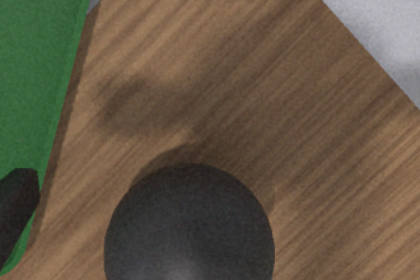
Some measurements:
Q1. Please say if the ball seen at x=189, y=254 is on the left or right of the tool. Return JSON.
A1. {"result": "left"}

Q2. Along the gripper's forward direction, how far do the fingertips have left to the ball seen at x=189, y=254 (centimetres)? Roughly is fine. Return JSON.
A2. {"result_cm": 3}

